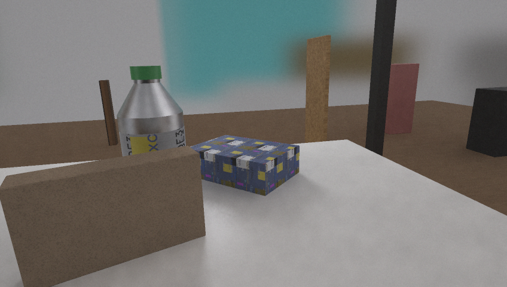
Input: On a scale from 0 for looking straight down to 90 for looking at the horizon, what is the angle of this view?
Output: roughly 75°
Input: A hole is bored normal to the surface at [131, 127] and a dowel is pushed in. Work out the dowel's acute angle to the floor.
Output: roughly 0°
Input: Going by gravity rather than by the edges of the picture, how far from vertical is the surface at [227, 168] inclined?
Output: roughly 0°
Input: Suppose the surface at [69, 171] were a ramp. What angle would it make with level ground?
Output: roughly 0°
